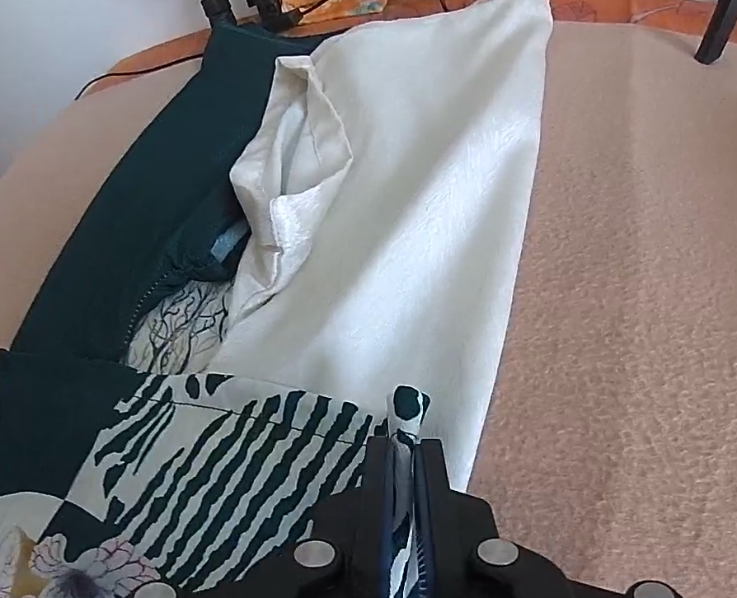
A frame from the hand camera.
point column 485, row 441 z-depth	144 millimetres.
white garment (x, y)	column 391, row 200
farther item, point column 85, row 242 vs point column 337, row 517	Point column 85, row 242.
